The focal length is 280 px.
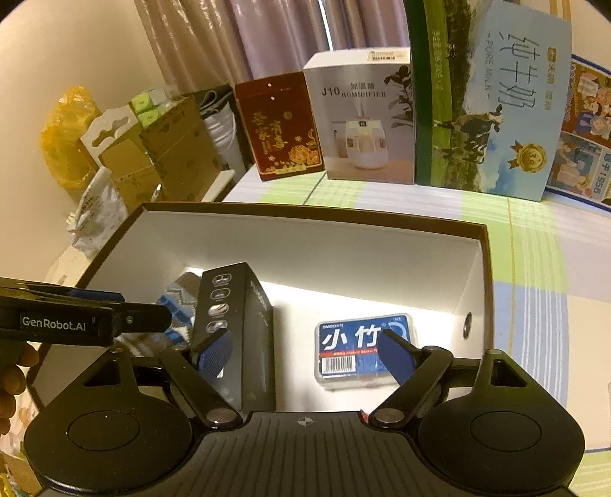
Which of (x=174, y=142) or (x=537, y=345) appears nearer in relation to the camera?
(x=537, y=345)

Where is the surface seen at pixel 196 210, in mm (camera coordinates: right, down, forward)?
(-106, -50, 258)

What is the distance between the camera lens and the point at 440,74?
24.3 cm

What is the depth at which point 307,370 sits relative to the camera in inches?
9.69

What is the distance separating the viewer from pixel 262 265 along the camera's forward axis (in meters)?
0.292

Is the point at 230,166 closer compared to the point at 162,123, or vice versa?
the point at 162,123

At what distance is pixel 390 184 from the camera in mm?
392

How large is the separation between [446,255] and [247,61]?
139.3cm

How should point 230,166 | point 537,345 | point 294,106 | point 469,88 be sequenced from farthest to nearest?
point 230,166 → point 294,106 → point 469,88 → point 537,345

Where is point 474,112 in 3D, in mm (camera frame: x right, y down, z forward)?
(200, -178, 261)

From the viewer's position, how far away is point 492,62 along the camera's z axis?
20.1cm

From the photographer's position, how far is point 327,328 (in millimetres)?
237

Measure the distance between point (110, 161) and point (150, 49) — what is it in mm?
975

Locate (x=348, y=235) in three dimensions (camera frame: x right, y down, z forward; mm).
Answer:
(32, -20, 213)

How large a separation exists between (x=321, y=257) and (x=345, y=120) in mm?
207

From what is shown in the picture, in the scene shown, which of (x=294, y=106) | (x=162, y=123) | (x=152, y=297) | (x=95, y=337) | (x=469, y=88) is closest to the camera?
(x=95, y=337)

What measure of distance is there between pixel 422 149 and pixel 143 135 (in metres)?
0.864

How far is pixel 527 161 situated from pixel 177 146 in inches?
42.18

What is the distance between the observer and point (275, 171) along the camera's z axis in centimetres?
44.6

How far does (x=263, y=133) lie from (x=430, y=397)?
41.3 cm

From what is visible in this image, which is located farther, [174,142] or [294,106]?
[174,142]

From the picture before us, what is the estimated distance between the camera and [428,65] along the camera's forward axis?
0.239 meters

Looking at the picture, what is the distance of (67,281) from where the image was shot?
2.987ft
